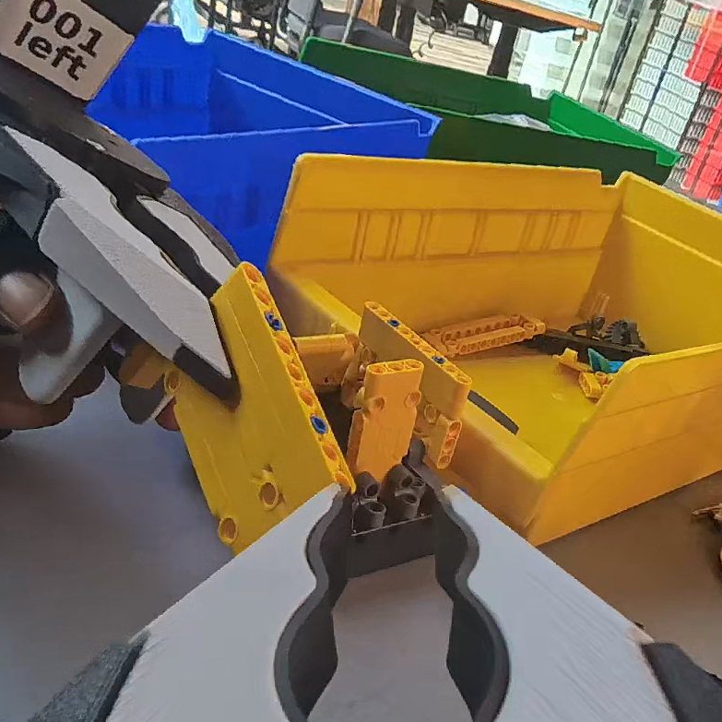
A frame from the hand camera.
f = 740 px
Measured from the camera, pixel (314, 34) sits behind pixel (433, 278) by 3.12 m.
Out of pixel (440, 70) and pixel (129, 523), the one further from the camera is pixel (440, 70).
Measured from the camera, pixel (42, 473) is 0.31 m away.
